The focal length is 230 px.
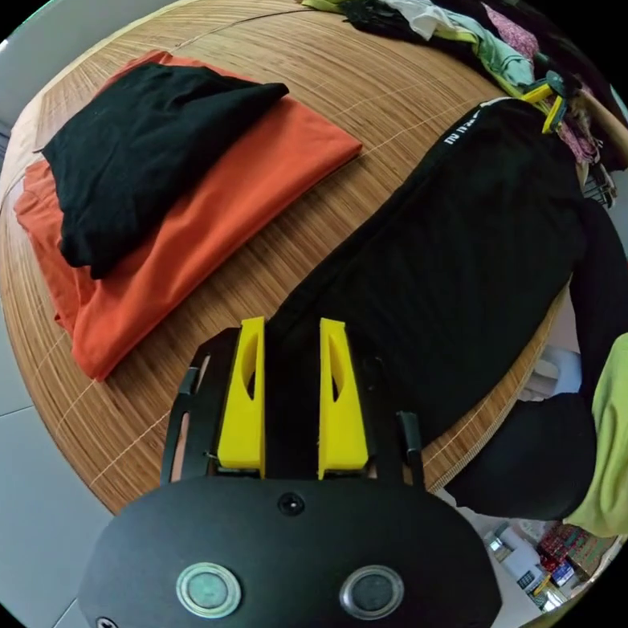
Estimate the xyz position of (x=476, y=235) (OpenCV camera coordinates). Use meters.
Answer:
(0.173, -0.083, 0.198)

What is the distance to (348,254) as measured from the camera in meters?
0.18

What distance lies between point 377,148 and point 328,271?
0.506 feet

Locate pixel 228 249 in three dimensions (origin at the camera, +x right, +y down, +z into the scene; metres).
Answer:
(-0.067, -0.052, 0.166)

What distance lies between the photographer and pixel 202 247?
0.526 feet

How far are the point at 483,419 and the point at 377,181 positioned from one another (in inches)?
10.56

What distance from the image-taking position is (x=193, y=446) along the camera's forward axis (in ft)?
0.19

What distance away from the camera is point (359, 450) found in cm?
6.3

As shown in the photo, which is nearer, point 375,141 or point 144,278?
point 144,278

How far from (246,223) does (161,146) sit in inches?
4.54

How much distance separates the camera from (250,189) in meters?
0.17

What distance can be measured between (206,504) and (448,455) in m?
0.24

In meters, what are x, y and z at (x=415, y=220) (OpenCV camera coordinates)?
(0.094, -0.086, 0.189)

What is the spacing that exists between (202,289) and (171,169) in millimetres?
108

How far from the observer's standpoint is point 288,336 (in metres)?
0.17

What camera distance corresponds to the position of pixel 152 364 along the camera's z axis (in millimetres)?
159

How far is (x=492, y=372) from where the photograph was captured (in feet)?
0.62

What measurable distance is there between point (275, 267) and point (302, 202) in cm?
6.3

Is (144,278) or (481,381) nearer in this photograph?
(144,278)

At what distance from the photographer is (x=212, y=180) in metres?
0.16

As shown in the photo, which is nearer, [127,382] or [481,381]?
[127,382]
